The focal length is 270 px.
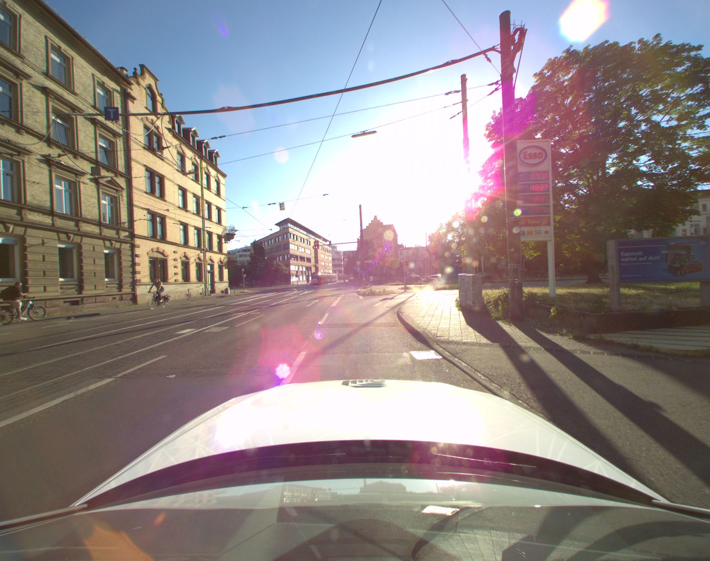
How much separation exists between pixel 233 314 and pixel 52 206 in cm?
1169

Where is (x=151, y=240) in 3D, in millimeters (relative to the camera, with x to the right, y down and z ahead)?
(-16298, -2977, 20817)

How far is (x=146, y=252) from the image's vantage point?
20.3 metres

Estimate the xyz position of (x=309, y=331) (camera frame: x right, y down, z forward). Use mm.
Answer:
(-1482, 1535, 7806)

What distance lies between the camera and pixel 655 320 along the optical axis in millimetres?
5333

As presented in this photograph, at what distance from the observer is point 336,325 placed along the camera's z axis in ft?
28.9

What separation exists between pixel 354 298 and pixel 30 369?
52.3 feet

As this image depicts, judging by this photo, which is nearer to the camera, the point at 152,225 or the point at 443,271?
the point at 152,225

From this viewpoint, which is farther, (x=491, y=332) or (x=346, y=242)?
(x=346, y=242)

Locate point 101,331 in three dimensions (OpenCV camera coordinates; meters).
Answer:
(-8.82, 1.78, 9.07)

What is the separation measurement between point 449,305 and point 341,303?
21.9 ft

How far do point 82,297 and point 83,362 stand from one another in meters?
14.6

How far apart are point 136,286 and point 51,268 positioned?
552 centimetres

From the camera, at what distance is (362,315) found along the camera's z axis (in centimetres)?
1100

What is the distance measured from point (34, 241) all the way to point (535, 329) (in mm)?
21515

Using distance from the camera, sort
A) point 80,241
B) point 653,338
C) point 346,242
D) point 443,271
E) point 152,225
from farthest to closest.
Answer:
point 443,271
point 346,242
point 152,225
point 80,241
point 653,338

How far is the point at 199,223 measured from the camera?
28138 millimetres

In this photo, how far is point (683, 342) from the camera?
4.15 m

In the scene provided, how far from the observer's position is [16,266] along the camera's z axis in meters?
15.6

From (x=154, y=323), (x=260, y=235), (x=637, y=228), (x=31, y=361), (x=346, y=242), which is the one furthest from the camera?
(x=260, y=235)

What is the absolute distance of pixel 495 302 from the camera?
937 cm

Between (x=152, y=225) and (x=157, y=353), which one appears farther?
(x=152, y=225)

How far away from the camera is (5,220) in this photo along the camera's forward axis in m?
11.9
